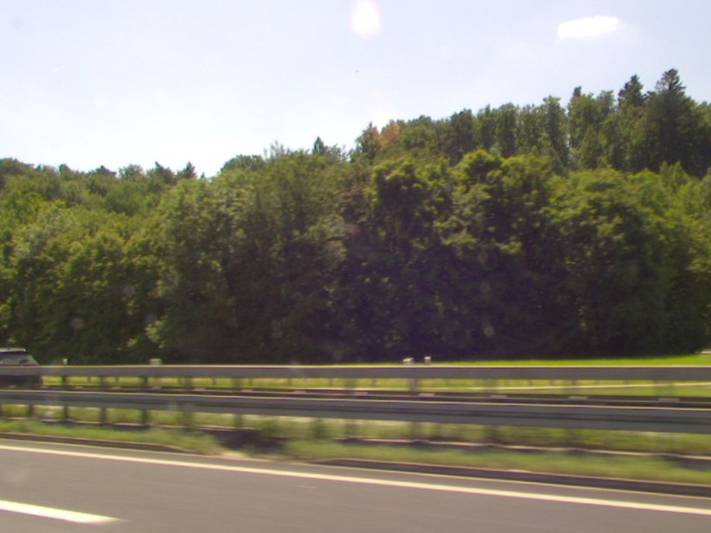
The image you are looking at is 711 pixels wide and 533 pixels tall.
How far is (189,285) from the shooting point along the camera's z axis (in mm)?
58584

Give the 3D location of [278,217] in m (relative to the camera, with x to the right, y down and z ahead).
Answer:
(-5.42, -3.32, 58.85)

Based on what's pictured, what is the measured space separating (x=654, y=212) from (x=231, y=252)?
33.5 m

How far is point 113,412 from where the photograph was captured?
59.8ft

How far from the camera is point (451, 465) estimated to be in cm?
1109

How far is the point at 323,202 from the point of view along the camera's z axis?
59.4 meters

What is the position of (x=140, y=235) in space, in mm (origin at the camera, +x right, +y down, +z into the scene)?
(-16576, -2136, 64401)

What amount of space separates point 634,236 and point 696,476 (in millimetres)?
48280

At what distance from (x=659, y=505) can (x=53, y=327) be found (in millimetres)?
62438

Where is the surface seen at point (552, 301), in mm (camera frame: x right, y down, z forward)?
(14070, 2335, 56308)

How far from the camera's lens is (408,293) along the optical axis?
5417 centimetres

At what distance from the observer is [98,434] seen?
1600 cm

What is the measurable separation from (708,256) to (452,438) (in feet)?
198

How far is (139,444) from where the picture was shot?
15.1m

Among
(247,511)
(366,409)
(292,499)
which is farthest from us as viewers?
(366,409)

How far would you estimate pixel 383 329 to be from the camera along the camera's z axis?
54389 millimetres

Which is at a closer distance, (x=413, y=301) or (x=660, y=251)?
(x=413, y=301)

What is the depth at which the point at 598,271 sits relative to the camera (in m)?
54.5

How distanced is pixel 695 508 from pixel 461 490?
2.71 m

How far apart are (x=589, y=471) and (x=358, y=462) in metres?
3.62

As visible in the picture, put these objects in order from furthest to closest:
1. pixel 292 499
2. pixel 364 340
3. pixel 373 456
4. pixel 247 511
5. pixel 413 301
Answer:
pixel 364 340, pixel 413 301, pixel 373 456, pixel 292 499, pixel 247 511

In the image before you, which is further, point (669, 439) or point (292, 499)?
point (669, 439)

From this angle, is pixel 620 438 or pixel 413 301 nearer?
pixel 620 438
